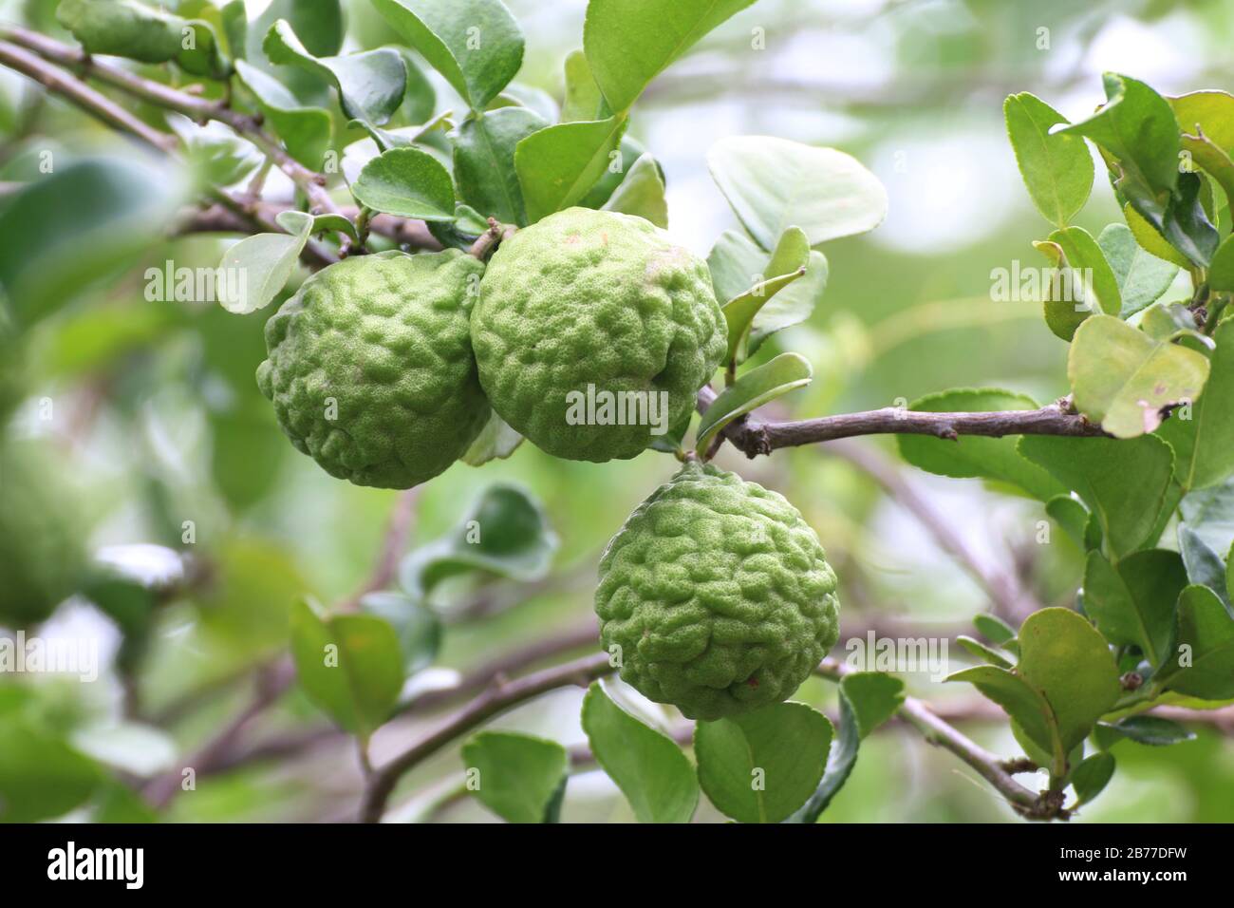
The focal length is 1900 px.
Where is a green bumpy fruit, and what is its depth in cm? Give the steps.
Position in the image: (717, 595)
Edge pixels: (667, 482), (761, 705)
Apparent span = sqrt((761 - 667)^2 + (705 - 482)^2) = 242 px
Actual span: about 5.6 cm
Distance = focal length * actual span / apparent span = 1900 * 5.6 / 242 = 44.0 cm
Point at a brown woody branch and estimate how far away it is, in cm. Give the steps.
Position in the image: (899, 424)
Edge pixels: (702, 409), (1098, 427)
Apparent span = sqrt((1098 - 702)^2 + (427 - 409)^2) = 396 px
Actual span: about 9.1 cm
Distance = focal length * actual span / apparent span = 1900 * 9.1 / 396 = 43.7 cm
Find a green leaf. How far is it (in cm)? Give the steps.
Position in the image: (796, 189)
Edge pixels: (707, 165), (887, 212)
Apparent span = sqrt((887 - 707)^2 + (212 - 165)^2) = 186 px
Actual span: about 4.8 cm
Distance = focal length * actual span / apparent span = 1900 * 4.8 / 186 = 49.0 cm
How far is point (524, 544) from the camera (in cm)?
61.3
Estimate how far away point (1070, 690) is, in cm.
46.3
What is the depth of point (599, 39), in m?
0.440
